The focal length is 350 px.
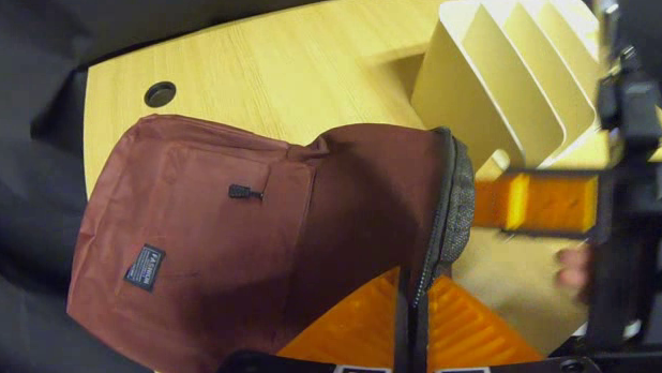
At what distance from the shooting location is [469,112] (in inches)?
15.39

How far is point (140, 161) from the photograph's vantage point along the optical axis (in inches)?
13.79

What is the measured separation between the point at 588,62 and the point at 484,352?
1.857 ft

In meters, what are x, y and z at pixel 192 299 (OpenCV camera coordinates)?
(-0.143, 0.130, 0.309)

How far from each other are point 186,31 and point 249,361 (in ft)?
2.18

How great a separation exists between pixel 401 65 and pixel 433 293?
20.84 inches

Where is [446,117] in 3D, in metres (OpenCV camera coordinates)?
(0.159, -0.108, 0.448)

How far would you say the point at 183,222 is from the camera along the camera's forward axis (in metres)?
0.34

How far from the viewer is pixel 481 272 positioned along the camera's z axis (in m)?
0.40

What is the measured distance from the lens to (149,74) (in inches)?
20.82

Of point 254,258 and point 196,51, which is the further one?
point 196,51

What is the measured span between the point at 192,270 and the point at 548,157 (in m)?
0.46

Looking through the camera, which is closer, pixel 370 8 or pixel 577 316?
pixel 577 316

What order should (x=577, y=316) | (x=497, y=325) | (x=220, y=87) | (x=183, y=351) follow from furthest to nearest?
(x=220, y=87) > (x=577, y=316) > (x=183, y=351) > (x=497, y=325)

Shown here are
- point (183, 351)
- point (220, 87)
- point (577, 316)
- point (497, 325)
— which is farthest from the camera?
point (220, 87)

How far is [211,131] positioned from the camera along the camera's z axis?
1.200 feet

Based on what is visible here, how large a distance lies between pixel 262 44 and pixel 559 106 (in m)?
0.53

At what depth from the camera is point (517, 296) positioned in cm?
38.4

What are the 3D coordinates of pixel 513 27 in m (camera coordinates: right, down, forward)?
(0.290, -0.292, 0.443)

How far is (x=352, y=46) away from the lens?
1.882 ft

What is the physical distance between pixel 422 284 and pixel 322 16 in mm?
648

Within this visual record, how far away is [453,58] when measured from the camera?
0.37 meters
